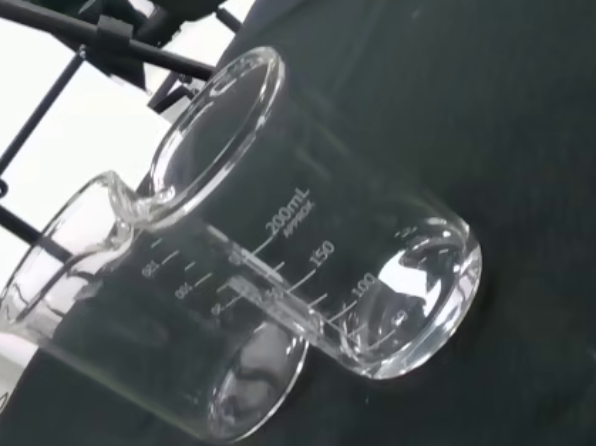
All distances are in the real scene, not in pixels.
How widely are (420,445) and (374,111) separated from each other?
0.205 meters

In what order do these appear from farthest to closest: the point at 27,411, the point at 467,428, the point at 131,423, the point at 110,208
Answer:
the point at 27,411 > the point at 131,423 > the point at 110,208 > the point at 467,428

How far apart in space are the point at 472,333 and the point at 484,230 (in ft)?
0.138

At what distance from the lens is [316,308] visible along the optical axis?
26.7 cm

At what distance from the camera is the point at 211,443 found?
352 millimetres

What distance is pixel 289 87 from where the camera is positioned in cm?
25.2

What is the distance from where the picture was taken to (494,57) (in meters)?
0.361

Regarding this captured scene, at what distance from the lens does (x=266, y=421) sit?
1.085ft

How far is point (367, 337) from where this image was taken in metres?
0.277

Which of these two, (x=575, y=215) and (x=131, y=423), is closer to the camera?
(x=575, y=215)

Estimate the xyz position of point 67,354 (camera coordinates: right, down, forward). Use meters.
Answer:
(-0.082, 0.047, 0.323)

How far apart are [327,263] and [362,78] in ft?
0.735

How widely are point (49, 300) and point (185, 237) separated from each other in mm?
73

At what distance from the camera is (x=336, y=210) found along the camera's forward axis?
25.4 cm

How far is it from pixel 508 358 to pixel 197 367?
0.152m

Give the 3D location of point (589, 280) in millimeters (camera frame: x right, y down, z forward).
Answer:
(82, 16, 241)

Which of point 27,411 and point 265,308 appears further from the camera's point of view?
point 27,411

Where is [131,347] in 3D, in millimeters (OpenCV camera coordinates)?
(-62, 47, 336)

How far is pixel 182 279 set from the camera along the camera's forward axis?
1.144 ft

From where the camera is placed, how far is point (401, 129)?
38.8 cm

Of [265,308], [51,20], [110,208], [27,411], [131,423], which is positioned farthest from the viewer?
[51,20]

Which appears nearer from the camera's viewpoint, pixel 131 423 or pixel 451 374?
pixel 451 374

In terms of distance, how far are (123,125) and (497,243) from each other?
2.563m
